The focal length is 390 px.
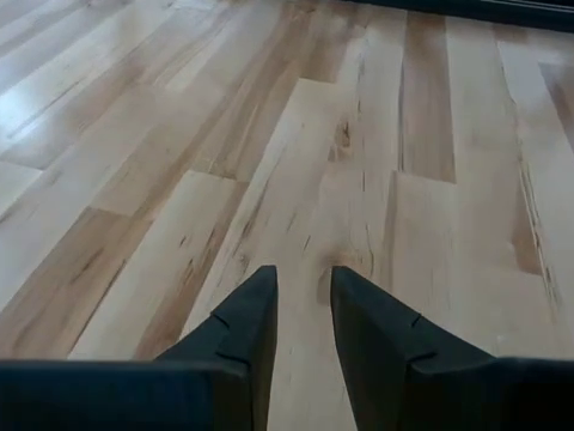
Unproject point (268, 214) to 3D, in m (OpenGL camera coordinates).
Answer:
(-0.011, 0.000, -0.232)

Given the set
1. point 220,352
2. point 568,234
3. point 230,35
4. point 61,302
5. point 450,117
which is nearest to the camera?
point 220,352

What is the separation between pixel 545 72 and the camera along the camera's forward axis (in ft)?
1.241

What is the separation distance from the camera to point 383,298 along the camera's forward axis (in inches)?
3.27

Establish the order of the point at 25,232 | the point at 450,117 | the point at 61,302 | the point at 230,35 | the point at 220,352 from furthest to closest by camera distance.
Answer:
the point at 230,35, the point at 450,117, the point at 25,232, the point at 61,302, the point at 220,352

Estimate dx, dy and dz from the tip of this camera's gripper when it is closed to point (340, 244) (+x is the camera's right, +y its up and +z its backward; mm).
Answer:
(24, 4, -110)

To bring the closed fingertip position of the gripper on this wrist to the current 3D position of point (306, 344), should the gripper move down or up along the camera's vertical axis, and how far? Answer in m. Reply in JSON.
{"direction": "down", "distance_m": 0.040}

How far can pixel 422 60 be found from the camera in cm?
37.9

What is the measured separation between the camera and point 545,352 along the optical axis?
18.5 cm

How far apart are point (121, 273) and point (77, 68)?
231mm

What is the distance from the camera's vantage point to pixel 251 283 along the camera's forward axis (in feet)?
0.301

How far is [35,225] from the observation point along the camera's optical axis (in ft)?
0.705

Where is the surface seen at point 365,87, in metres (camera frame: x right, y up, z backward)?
(0.067, 0.110, -0.338)

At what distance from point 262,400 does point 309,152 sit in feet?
0.724

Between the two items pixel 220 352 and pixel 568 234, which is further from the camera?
pixel 568 234

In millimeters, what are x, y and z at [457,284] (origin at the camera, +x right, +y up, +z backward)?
(90, -36, -208)

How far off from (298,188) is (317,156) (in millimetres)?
37

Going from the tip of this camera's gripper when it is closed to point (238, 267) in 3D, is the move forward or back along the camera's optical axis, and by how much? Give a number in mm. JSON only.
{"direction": "forward", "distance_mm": 96}

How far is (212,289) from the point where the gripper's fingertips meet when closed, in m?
0.098

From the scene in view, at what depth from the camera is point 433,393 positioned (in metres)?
0.053

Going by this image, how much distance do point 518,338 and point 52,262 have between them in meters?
0.238

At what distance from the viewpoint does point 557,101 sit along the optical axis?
0.343 m

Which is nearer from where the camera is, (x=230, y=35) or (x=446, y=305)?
(x=446, y=305)

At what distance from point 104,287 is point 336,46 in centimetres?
31.8

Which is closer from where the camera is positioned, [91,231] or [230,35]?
[91,231]

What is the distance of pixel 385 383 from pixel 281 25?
1.372ft

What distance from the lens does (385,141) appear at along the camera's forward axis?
0.943 feet
